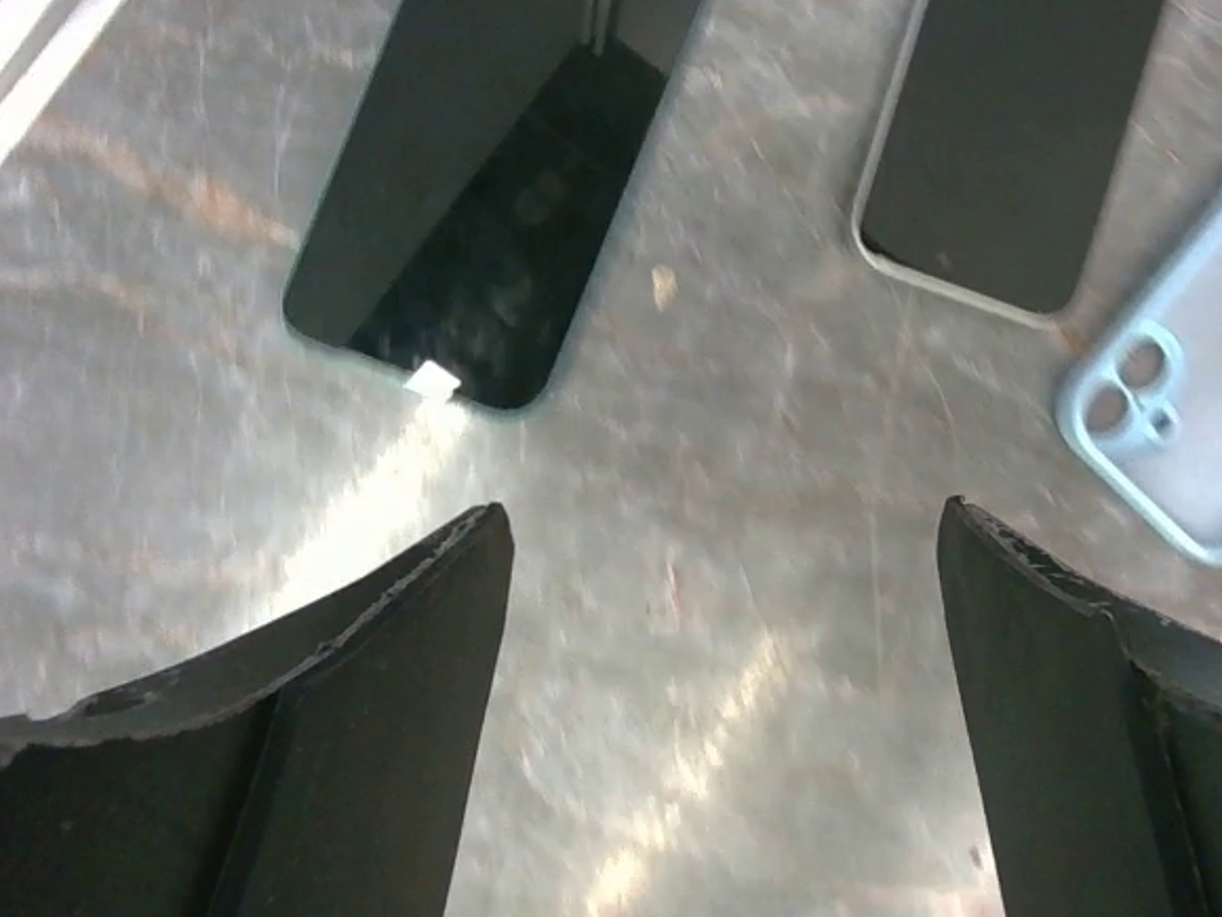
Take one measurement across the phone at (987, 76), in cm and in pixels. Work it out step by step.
Real size: about 7.1 cm
Endpoints: (900, 50), (1128, 120)
Size in the image = sqrt((1128 - 900)^2 + (120 - 50)^2) = 239 px
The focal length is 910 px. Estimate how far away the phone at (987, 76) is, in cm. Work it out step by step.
Depth = focal length * real size / size in the image = 910 * 7.1 / 239 = 27.0 cm
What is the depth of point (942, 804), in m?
0.276
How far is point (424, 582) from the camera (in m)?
0.107
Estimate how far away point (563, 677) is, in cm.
25.5
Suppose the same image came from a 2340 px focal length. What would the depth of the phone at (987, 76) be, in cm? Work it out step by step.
Depth = focal length * real size / size in the image = 2340 * 7.1 / 239 = 69.5 cm
